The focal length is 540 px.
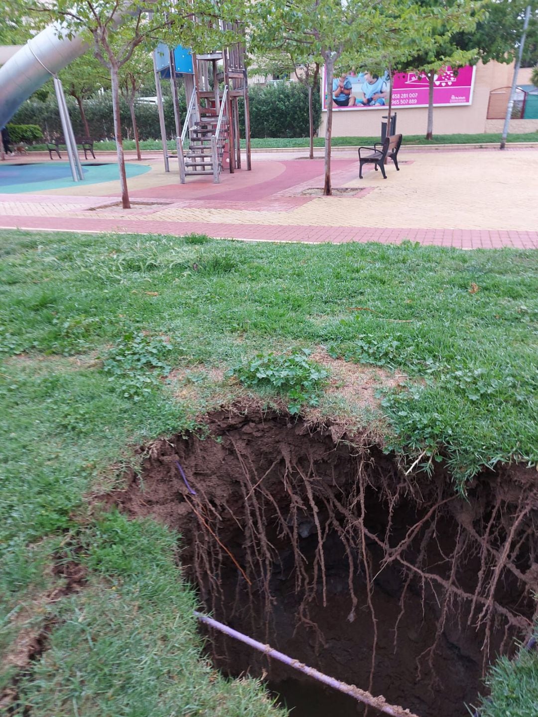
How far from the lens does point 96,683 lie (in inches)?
76.4

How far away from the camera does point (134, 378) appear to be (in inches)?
148

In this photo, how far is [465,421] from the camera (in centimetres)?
310

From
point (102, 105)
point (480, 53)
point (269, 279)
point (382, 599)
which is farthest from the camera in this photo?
point (102, 105)

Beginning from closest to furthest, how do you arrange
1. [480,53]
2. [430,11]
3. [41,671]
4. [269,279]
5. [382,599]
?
[41,671] < [382,599] < [269,279] < [430,11] < [480,53]

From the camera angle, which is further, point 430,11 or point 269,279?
point 430,11

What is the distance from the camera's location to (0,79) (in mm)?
15898

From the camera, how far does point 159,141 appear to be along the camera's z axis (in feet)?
97.4

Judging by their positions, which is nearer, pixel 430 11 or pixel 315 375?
pixel 315 375

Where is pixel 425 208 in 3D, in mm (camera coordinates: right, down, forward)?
(2881, -2775, 10016)

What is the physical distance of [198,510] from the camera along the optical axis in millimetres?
3240

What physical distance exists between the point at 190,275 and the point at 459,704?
4325 millimetres

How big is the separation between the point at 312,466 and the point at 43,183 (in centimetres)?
1617

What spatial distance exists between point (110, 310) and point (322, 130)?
1103 inches

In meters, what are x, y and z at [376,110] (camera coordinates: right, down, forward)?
(5.40, -12.40, 27.20)

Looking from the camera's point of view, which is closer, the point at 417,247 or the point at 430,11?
the point at 417,247

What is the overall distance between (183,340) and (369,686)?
264 centimetres

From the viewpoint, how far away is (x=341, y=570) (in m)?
3.71

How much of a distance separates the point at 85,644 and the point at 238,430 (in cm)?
164

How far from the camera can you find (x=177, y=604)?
2.40m

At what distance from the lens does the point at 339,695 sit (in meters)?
3.10

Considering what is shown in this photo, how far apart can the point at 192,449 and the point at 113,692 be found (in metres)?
1.57

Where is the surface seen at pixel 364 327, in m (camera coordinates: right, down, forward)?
(0.76, -0.24, 4.29)
